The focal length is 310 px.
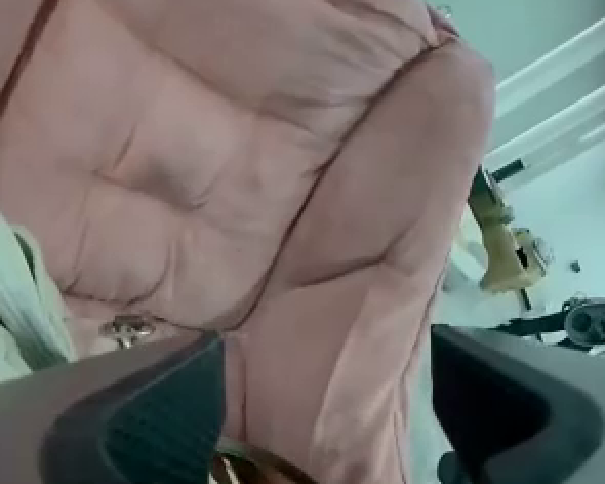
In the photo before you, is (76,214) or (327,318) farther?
(327,318)

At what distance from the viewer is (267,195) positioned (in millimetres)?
350

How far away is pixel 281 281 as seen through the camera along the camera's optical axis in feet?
1.31

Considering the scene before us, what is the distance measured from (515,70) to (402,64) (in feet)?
9.32

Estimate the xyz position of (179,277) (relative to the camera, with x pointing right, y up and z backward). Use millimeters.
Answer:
(-142, -44, -354)

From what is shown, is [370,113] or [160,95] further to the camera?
[370,113]

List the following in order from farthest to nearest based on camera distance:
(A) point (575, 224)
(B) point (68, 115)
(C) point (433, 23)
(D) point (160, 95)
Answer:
(A) point (575, 224) → (C) point (433, 23) → (D) point (160, 95) → (B) point (68, 115)

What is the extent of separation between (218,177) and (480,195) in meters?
3.12

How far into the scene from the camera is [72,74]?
0.680 feet

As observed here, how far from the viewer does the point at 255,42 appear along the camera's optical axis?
0.24m

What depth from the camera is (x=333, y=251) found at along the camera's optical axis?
370mm

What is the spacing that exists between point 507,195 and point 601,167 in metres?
1.48

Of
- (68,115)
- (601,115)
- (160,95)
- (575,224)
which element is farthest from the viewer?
(575,224)

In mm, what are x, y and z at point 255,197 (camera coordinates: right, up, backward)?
(-54, 49, -347)

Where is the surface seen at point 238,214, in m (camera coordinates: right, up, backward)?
(-0.073, 0.031, -0.350)

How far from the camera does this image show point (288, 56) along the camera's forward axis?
0.855ft

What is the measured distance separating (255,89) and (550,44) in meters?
3.09

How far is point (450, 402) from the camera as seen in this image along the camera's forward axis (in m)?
0.08

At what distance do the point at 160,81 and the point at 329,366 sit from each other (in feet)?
1.10

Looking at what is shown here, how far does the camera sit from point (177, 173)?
1.013 feet

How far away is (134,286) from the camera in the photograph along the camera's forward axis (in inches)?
13.22

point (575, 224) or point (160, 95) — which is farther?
point (575, 224)

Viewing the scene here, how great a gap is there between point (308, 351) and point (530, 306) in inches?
196.85
